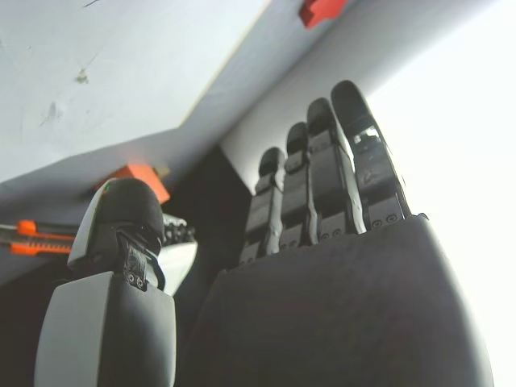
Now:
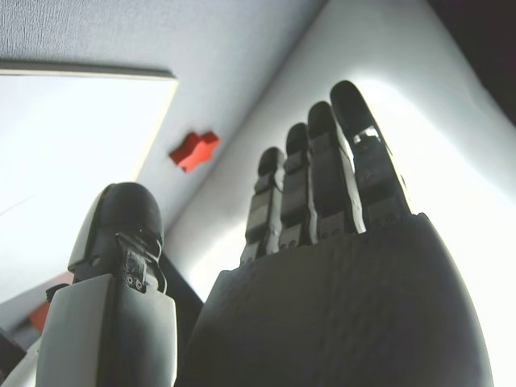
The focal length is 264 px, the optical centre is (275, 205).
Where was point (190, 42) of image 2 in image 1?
out of view
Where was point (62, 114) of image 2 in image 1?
out of view
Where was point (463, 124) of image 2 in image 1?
out of view
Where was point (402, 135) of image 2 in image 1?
out of view
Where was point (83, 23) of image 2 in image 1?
out of view
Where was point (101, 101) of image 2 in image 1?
out of view
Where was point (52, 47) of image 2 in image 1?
out of view
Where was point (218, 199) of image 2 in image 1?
[304, 84]
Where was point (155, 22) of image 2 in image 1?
out of view
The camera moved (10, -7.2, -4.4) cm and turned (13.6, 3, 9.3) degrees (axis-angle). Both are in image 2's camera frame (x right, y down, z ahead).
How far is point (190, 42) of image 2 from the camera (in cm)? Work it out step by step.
In image 1: out of view, so can't triangulate
Depth by eye ≈ 20.3 cm
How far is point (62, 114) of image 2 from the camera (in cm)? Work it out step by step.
In image 1: out of view, so can't triangulate
Depth by eye ≈ 16.4 cm
